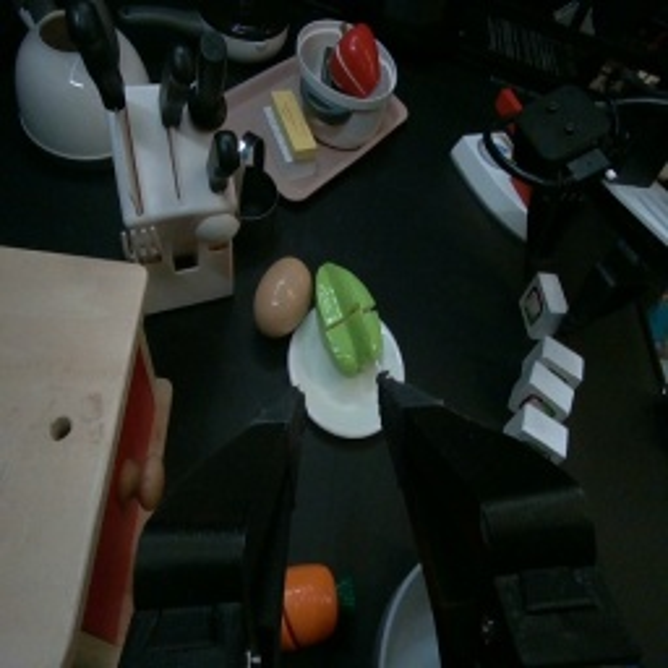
Q1. What is the Euclidean distance between pixel x=84, y=374 and pixel x=126, y=507? Give it in centimeters. Number only.
A1. 8.1

Q2. Compute the depth of pixel x=249, y=230 in camera coordinates. Give it in centimeters. Number only.
A2. 40.9

Q3. Determine whether pixel x=37, y=150 or pixel x=22, y=614 is closer to the camera.
A3. pixel x=22, y=614

Q4. What's farther from the viewpoint: pixel x=484, y=113 or pixel x=84, y=374?
A4. pixel x=484, y=113

